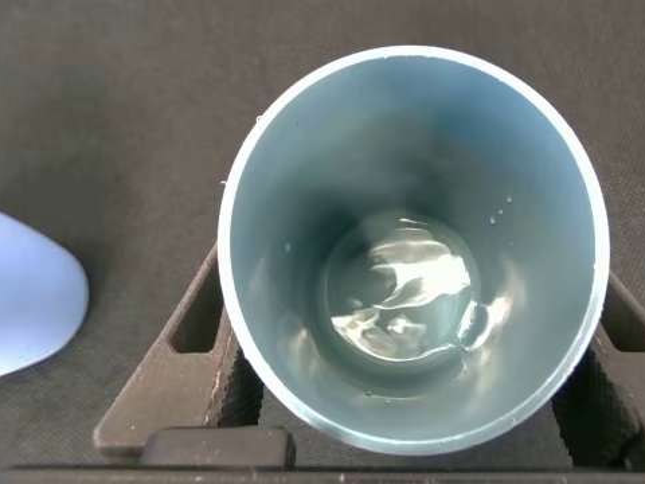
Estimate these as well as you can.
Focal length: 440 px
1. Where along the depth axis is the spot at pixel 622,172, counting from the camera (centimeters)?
16.1 centimeters
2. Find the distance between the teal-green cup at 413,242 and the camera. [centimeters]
14.7 centimeters
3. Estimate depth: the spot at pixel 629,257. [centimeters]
15.2 centimeters
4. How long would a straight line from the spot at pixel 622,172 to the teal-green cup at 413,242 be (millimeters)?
92 millimeters
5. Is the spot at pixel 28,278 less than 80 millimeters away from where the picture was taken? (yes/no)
no
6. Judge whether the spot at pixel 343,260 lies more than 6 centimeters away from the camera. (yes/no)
yes
